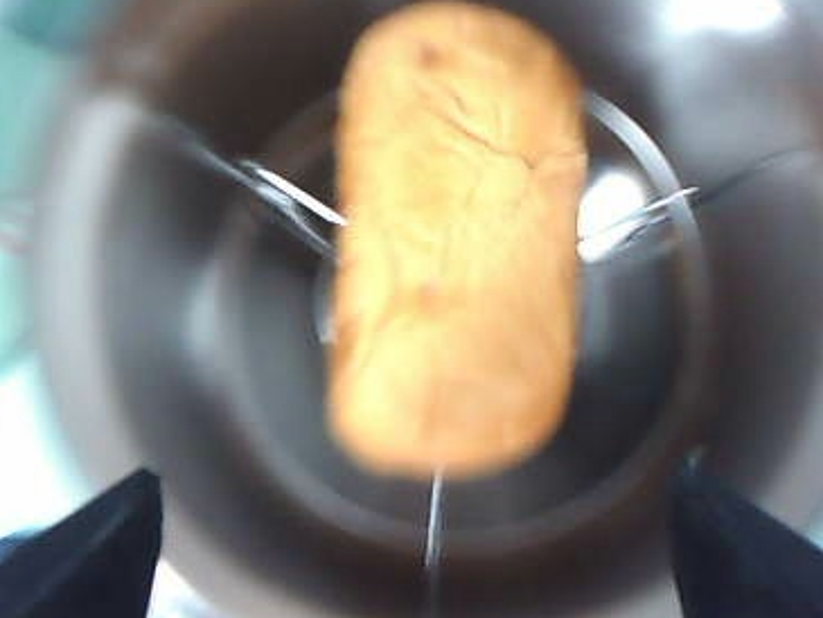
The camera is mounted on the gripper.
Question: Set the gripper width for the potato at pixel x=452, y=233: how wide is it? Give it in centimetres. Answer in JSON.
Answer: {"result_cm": 4.1}

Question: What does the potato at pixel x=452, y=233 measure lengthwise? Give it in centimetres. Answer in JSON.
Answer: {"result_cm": 8.7}

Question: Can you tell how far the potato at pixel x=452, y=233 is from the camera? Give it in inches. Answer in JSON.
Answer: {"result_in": 6.8}

